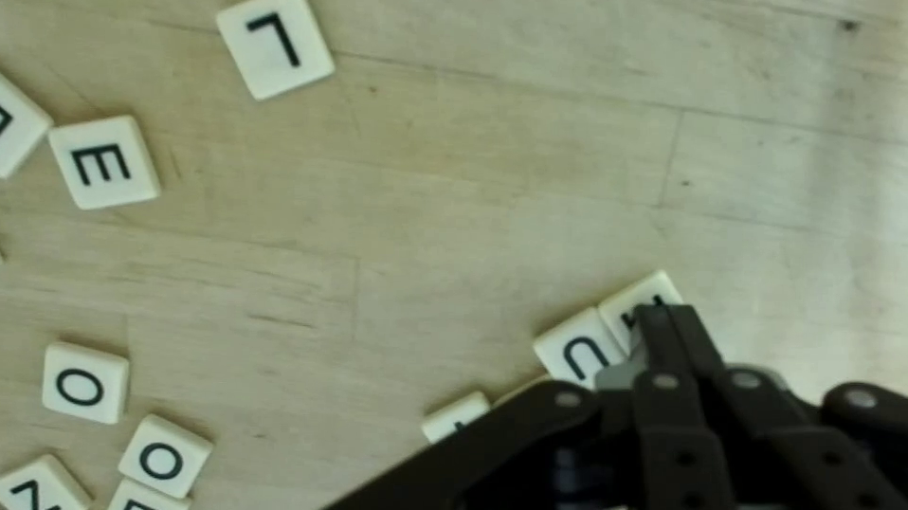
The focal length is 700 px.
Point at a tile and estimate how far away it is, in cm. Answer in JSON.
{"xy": [266, 26], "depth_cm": 14.5}
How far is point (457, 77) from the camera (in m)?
0.15
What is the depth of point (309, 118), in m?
0.15
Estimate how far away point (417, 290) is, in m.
0.17
